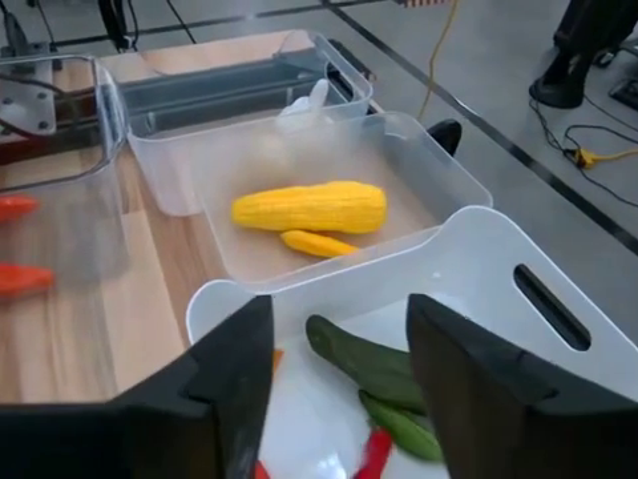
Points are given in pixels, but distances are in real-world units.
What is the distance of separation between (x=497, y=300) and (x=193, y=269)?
21.3cm

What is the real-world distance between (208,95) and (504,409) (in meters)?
0.455

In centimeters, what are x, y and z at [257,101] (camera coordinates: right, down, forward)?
(-6.6, -14.6, 45.9)

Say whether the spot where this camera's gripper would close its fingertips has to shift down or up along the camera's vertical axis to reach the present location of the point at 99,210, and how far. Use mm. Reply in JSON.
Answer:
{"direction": "up", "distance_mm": 37}

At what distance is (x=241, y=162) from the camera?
0.360m

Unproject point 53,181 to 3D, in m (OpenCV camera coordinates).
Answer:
(-0.154, -0.033, 0.243)

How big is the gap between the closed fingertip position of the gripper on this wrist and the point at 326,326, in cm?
15.6

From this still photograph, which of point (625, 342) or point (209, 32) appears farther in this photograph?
point (209, 32)

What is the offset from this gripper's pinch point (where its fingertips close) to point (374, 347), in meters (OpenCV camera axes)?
(0.026, 0.044, 0.144)

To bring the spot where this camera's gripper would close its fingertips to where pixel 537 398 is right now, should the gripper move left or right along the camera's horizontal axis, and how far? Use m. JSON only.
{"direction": "right", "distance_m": 0.025}

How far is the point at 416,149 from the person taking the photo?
1.204ft

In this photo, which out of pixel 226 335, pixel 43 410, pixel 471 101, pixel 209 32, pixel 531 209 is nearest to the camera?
pixel 43 410

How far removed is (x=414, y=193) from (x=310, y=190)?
4.04 inches

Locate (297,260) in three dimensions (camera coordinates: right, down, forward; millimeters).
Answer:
(-17, 16, 333)

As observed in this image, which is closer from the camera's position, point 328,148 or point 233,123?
point 328,148

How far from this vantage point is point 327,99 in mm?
392

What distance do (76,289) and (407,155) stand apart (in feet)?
0.928

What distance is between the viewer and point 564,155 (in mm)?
1996

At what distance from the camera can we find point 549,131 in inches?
83.53

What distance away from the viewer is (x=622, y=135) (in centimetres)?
214.4

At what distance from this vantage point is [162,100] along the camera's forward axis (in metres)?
0.456

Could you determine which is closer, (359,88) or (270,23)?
(359,88)

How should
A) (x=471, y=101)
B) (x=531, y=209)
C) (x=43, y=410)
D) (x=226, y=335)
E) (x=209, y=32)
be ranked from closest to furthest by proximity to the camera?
(x=43, y=410)
(x=226, y=335)
(x=531, y=209)
(x=471, y=101)
(x=209, y=32)

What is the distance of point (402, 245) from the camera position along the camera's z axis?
0.283 m

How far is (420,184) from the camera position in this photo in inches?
14.73

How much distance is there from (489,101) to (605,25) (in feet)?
1.897

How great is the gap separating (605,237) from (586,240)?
8.1 cm
